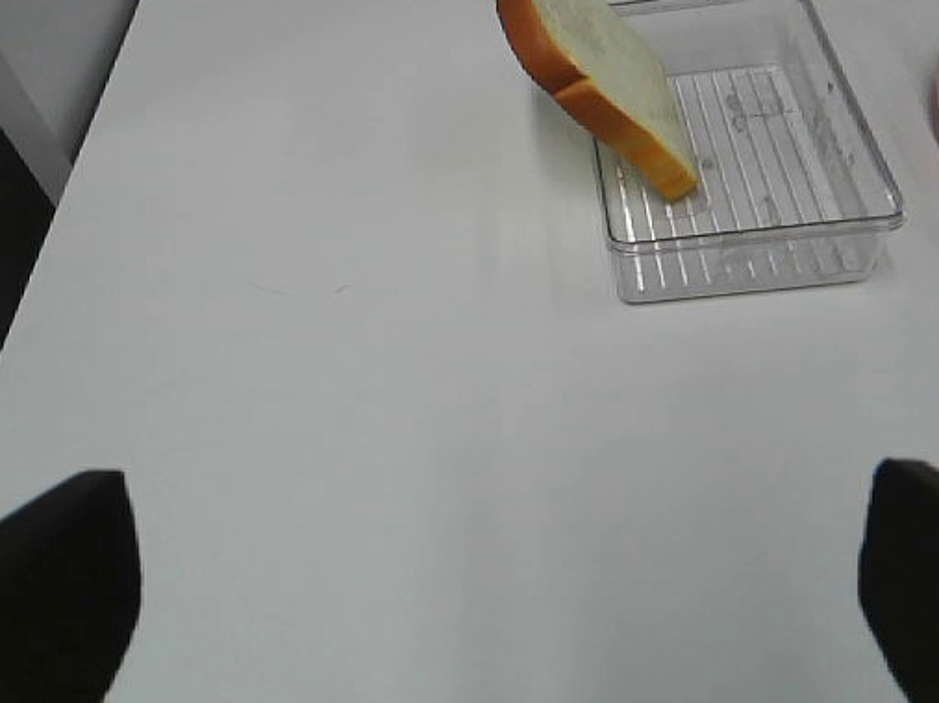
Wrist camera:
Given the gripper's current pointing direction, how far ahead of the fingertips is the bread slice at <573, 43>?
That'd be 344 millimetres.
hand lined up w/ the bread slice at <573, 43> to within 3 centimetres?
nope
